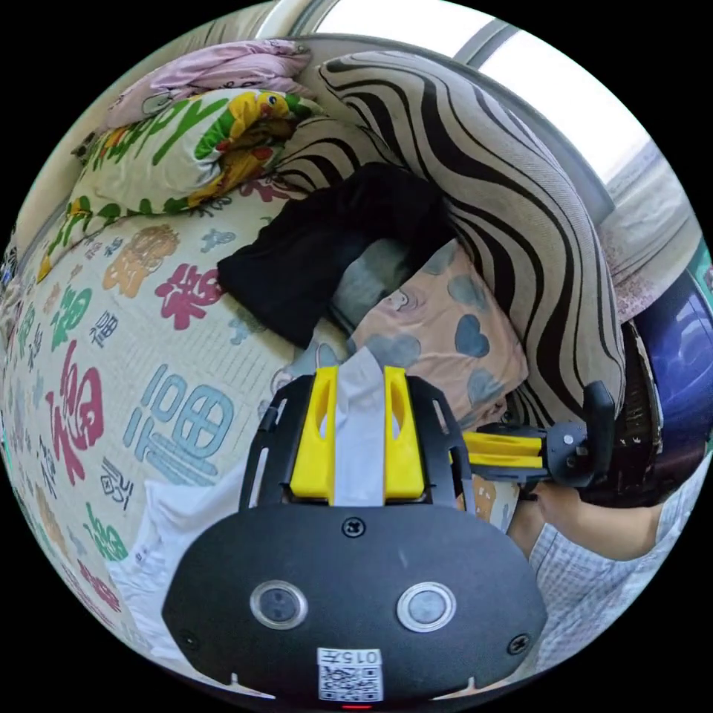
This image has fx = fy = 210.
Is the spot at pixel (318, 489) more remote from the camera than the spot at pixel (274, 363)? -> no
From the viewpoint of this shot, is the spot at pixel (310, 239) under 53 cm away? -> yes
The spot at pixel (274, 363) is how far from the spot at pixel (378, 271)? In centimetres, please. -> 18.6
